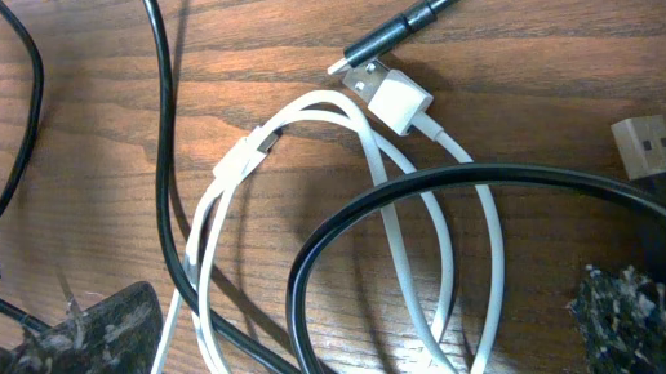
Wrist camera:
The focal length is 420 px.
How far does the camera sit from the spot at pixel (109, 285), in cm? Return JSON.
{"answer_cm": 18.1}

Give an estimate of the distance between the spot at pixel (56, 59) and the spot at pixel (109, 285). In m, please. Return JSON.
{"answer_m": 0.116}

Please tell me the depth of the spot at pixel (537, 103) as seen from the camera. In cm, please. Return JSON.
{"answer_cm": 10.0}

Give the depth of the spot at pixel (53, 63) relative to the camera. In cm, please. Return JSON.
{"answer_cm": 21.2}

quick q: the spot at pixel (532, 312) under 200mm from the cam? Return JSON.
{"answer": true}

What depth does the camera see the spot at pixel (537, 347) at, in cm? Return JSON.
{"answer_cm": 9.9}

